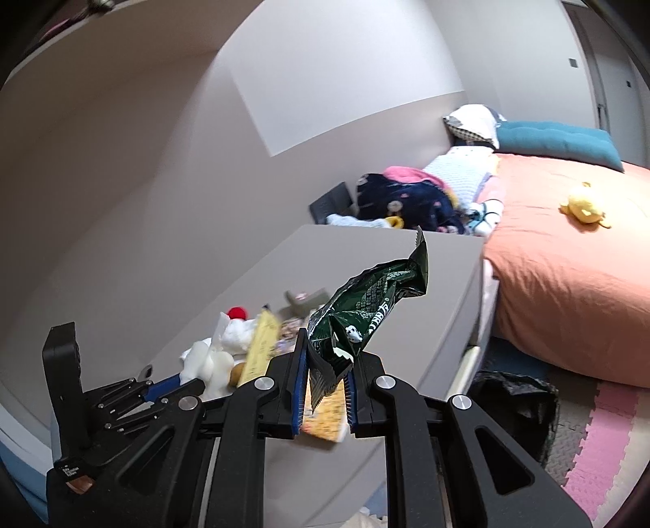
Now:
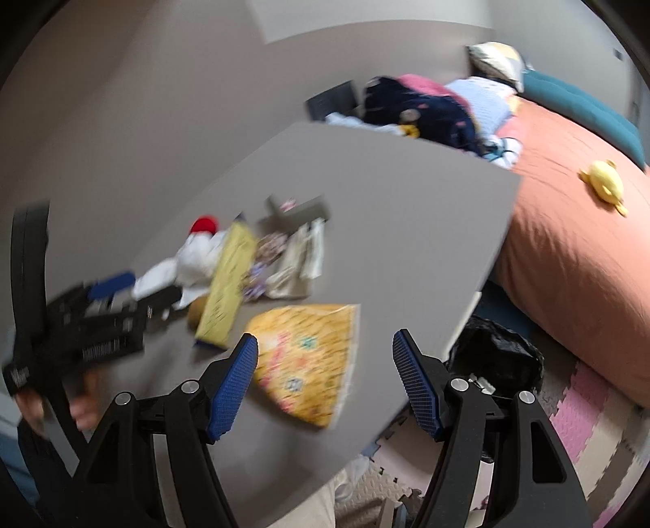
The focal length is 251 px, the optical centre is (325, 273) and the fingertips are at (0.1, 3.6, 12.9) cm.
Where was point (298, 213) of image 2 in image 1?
[309, 301]
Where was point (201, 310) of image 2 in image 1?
[240, 372]
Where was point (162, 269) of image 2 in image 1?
[206, 343]
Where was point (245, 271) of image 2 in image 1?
[273, 345]
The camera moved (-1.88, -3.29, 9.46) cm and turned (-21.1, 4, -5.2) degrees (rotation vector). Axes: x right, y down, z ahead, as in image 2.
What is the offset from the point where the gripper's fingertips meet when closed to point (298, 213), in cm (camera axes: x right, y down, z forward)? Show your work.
In image 1: (309, 301)
Lens distortion: small
Without the rotation = (309, 301) rotated by (21.1, -4, 5.2) degrees = (292, 204)
Disparity in y = 204 - 213 = -9 px, too small to triangulate
Depth: about 26.9 cm
Right of the camera: about -2.9 cm
Down from the camera: about -6.6 cm
Offset = (right, down, depth) - fingertips = (-2.9, -6.6, 26.9) - (0.1, 3.6, 12.9) = (-3.0, -10.2, 14.0) cm
If I closed now, would that point be between the fingertips? no
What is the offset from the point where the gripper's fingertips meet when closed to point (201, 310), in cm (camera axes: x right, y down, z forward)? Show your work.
In image 1: (240, 372)
Lens distortion: too large to triangulate
Depth: about 23.3 cm
Right of the camera: about -12.7 cm
Down from the camera: about 3.8 cm
Offset = (right, down, depth) - fingertips = (-12.7, 3.8, 23.3) - (0.1, 3.6, 12.9) = (-12.8, 0.2, 10.4) cm
If I closed now, would that point be between the fingertips? no
